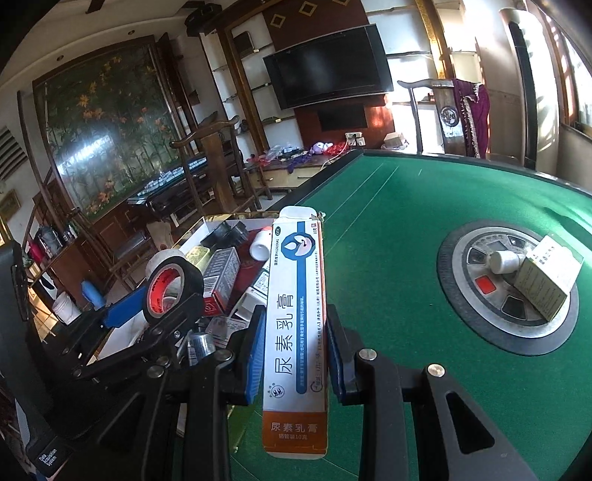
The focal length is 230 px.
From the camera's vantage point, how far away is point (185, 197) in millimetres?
1535

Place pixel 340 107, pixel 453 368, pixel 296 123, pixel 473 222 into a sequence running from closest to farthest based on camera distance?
pixel 453 368, pixel 473 222, pixel 340 107, pixel 296 123

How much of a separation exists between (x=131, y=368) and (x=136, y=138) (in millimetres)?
3196

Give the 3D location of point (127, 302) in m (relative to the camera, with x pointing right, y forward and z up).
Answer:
(-0.143, 0.151, -0.051)

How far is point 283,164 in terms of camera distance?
239.9 cm

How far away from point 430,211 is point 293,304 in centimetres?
32.6

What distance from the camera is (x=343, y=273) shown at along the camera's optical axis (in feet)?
0.915

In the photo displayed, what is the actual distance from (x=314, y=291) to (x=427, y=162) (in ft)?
1.882

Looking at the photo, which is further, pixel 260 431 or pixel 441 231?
pixel 441 231

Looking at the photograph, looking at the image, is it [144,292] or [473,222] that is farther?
[473,222]

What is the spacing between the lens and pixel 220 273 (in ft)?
0.762

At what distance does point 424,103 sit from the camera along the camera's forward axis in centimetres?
156.0

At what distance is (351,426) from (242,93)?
306.3 cm

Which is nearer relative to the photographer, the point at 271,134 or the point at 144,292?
the point at 144,292

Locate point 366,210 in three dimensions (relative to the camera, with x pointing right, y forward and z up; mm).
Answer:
(123, 388, 54)

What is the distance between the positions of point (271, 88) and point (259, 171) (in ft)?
3.353

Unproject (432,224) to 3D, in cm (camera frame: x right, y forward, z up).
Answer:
(20.9, 30.9, 2.7)

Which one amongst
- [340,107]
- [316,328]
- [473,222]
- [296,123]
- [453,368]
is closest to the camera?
[316,328]

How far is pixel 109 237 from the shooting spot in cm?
205.1

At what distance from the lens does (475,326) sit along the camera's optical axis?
0.162 metres

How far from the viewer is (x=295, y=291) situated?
0.117 m

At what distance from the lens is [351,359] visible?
77 mm

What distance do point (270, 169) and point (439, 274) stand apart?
8.019ft
